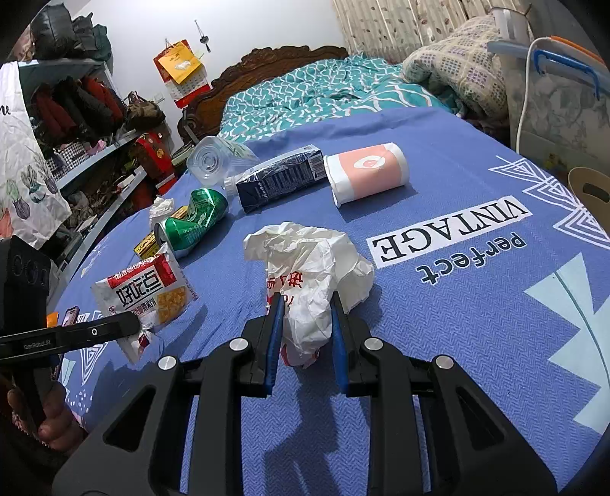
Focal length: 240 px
Check whether the distance from the camera to the crumpled white plastic bag near (317, 267) is below 70 millimeters. Return a boolean. Answer: false
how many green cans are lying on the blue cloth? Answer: one green can
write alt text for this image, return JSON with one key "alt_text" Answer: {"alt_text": "A black gripper reaching toward a crumpled white bag on a blue printed cloth, with other litter around it and a bed behind."}
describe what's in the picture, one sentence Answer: Empty packaging, including a paper cup, a can and wrappers, lies on a blue cloth in a cluttered bedroom, with black gripper jaws around a crumpled white bag in the foreground.
